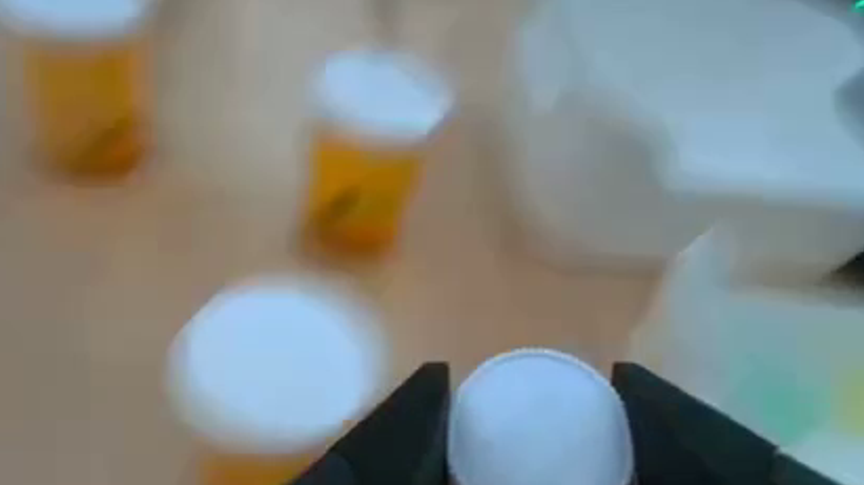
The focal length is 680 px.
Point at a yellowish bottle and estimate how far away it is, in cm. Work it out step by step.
Location: (383, 97)
Endpoints: (319, 247), (399, 55)
Span in pixels = √((399 − 319)² + (247 − 55)²) = 208 px
Physical span ≈ 8.0 cm
Depth = focal length × physical span / span in pixels = 680 × 8.0 / 208 = 26.2 cm
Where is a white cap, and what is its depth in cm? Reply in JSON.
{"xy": [537, 437], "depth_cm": 9.9}
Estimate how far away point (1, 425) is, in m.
0.196
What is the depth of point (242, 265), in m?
0.259
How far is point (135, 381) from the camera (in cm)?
21.7
